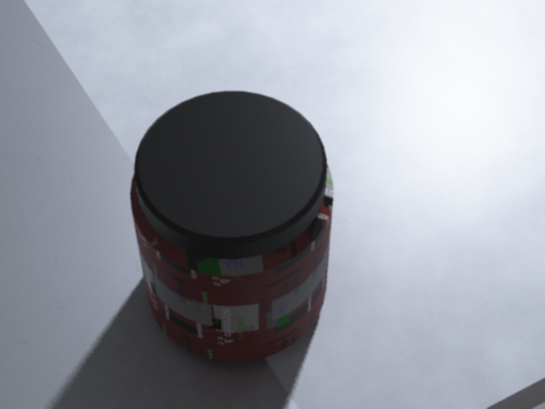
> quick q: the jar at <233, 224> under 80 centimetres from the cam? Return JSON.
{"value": true}
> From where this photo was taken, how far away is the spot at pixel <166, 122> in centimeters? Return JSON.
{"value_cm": 47.4}
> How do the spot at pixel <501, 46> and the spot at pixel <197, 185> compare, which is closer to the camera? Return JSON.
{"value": "spot at pixel <197, 185>"}
